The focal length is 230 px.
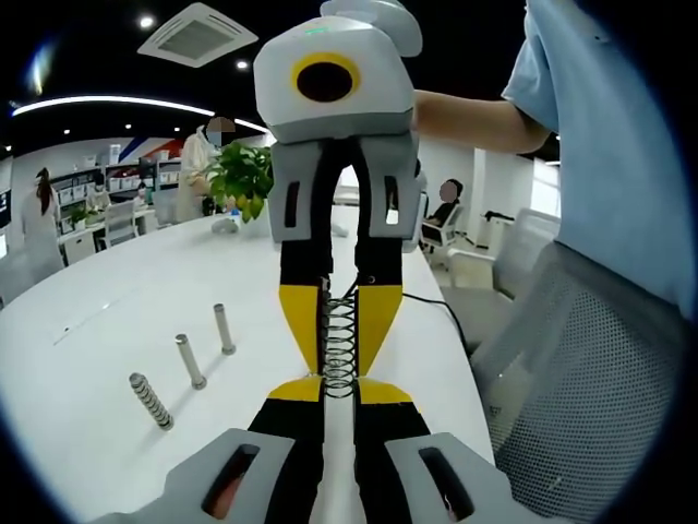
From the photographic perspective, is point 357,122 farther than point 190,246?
No

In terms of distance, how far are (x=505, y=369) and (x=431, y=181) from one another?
16.853 ft

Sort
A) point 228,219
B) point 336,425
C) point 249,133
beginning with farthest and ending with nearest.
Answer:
point 249,133
point 228,219
point 336,425

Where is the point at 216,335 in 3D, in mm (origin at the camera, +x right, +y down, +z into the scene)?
(-155, 78, 245)

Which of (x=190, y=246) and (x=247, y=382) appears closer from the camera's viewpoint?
(x=247, y=382)

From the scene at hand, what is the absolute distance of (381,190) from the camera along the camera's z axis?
107mm

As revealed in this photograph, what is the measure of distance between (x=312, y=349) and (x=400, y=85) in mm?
131

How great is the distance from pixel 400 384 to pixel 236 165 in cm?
68.7

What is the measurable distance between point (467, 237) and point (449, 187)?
1983 millimetres

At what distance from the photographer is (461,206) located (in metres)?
2.432

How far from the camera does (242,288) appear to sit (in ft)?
1.208

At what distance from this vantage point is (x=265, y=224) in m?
0.712

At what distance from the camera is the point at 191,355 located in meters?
0.157

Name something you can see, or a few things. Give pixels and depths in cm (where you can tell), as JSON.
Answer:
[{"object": "spring", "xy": [340, 333]}, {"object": "potted plant", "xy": [242, 176], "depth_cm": 59.8}, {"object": "ceiling vent", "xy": [199, 36]}]

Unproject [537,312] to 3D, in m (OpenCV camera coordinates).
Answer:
(0.197, 0.041, 0.169)

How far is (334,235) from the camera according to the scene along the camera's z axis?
2.516ft

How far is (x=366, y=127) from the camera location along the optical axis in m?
0.101

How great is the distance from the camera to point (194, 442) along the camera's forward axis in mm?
113
